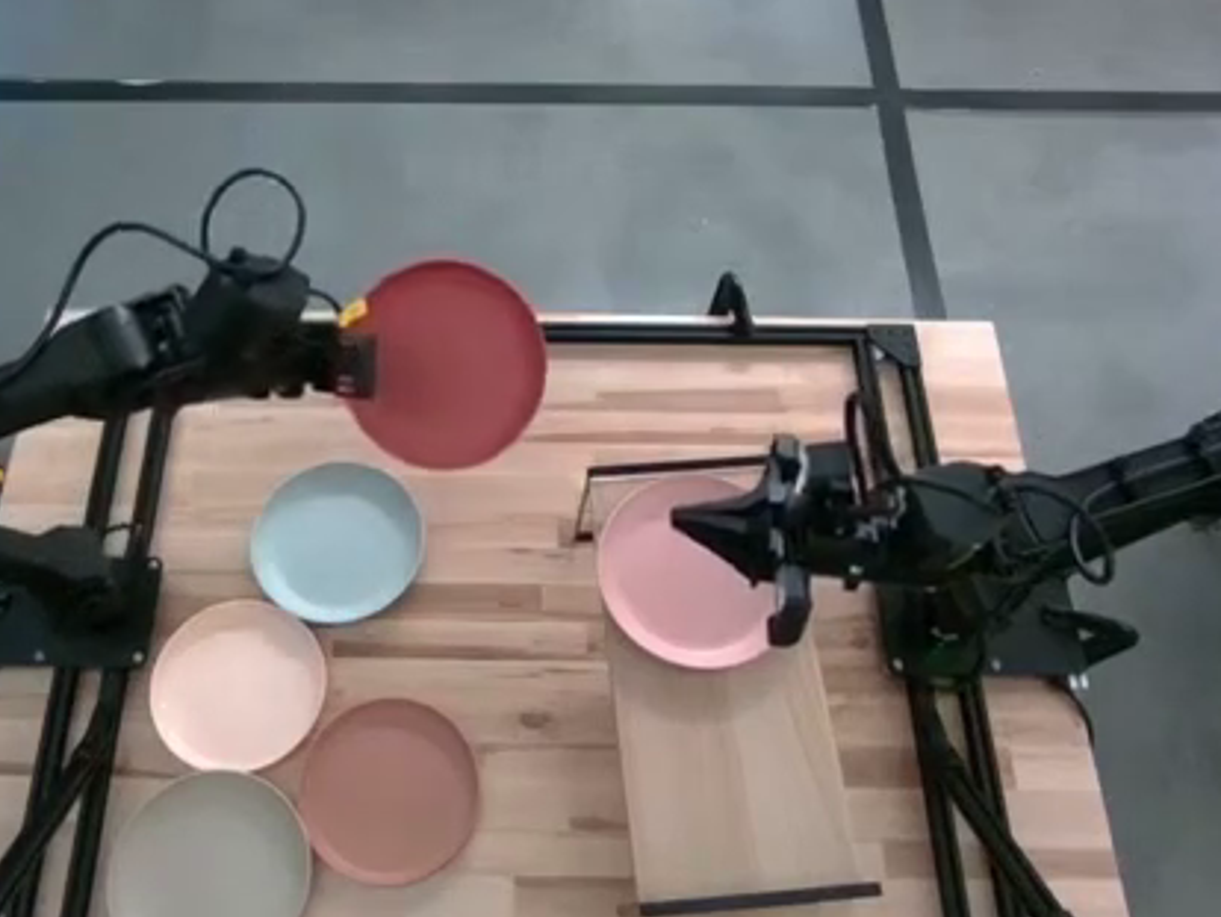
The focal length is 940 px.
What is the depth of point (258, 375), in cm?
78.0
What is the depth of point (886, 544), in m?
0.686
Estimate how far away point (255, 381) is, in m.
0.781
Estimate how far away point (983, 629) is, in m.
0.904
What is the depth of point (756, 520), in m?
0.701
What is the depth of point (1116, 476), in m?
0.705
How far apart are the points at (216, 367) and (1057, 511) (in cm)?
64.8
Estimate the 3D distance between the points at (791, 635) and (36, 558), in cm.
66.8
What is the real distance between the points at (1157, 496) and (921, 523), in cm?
20.7
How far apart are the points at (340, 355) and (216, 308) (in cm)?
12.5
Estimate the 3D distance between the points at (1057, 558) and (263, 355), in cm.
73.2
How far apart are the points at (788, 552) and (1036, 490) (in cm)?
19.3
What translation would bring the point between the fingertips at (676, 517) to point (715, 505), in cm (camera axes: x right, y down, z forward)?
2.9, -0.9, -0.4
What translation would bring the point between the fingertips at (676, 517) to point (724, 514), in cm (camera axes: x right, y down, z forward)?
3.5, -0.2, -0.4
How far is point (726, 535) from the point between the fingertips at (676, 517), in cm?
4.0
